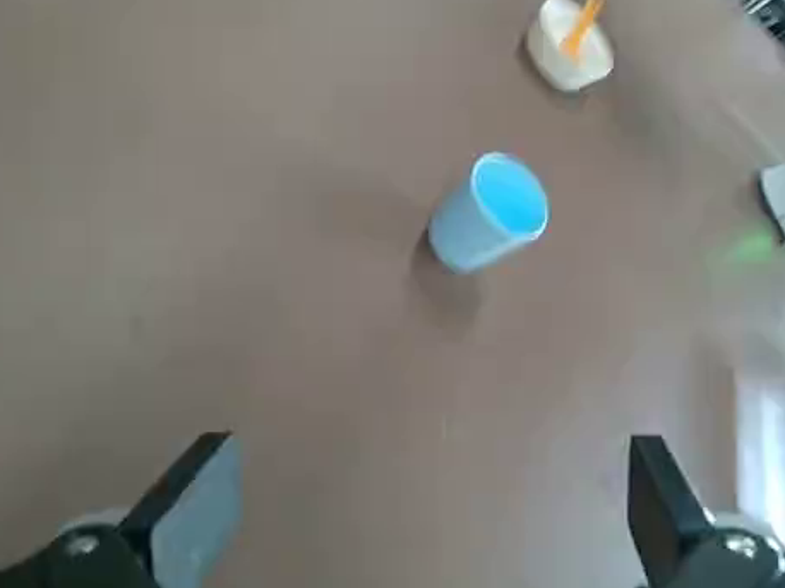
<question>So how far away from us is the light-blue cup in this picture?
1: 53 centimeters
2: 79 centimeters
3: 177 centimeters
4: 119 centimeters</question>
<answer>1</answer>
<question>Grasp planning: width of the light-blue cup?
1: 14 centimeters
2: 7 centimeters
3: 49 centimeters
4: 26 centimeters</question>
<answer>2</answer>
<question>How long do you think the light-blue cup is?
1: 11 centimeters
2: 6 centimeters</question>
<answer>1</answer>
